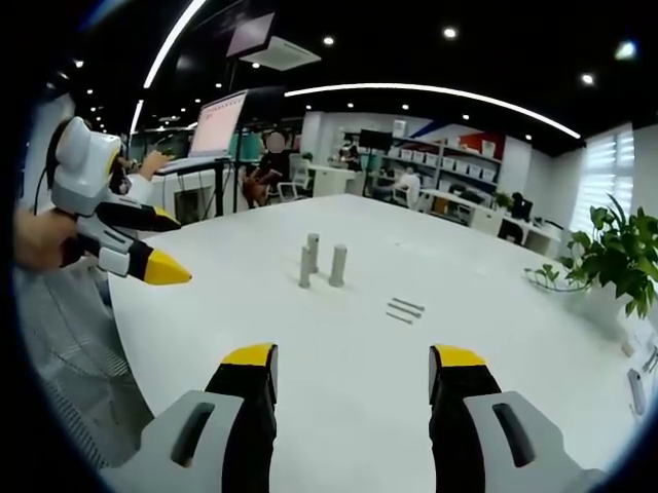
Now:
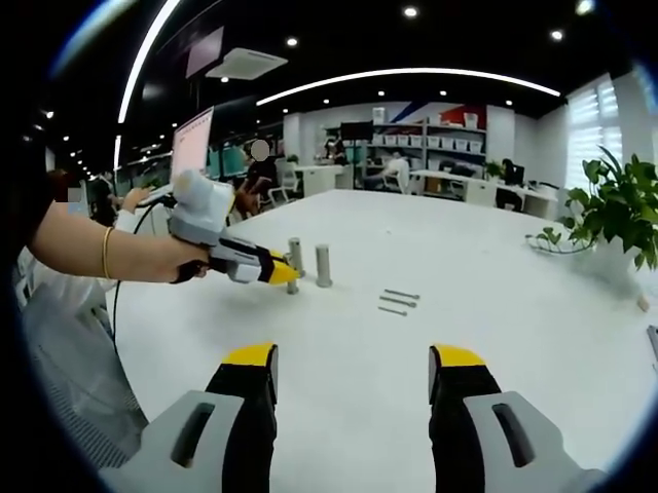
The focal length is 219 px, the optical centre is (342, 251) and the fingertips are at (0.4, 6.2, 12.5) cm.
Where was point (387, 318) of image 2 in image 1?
[393, 324]
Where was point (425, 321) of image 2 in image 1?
[428, 331]
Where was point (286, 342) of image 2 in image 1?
[292, 336]
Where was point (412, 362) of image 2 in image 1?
[414, 369]
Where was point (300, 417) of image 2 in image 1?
[301, 415]
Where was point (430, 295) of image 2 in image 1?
[433, 308]
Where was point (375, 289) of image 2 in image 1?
[384, 295]
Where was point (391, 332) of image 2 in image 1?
[395, 338]
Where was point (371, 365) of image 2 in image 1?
[376, 365]
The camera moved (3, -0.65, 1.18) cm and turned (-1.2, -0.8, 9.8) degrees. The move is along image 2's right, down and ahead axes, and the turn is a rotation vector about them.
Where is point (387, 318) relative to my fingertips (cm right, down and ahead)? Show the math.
Match in image 1: (393, 324)
Lens distortion: too large to triangulate
Depth ≈ 26.0 cm
Right of the camera ≈ 5.6 cm
Down from the camera ≈ 8.4 cm
From the fingertips = (right, down, depth) - fingertips = (5.6, 8.4, 26.0) - (0.4, 6.2, 12.5) = (5.2, 2.2, 13.5) cm
Would the fingertips close on that exact spot? no
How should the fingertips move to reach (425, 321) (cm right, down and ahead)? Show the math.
Match in image 1: (428, 331)
Lens distortion: too large to triangulate
Depth ≈ 25.0 cm
Right of the camera ≈ 10.3 cm
Down from the camera ≈ 8.9 cm
From the fingertips = (right, down, depth) - fingertips = (10.3, 8.9, 25.0) - (0.4, 6.2, 12.5) = (9.9, 2.7, 12.5) cm
Would the fingertips close on that exact spot? no
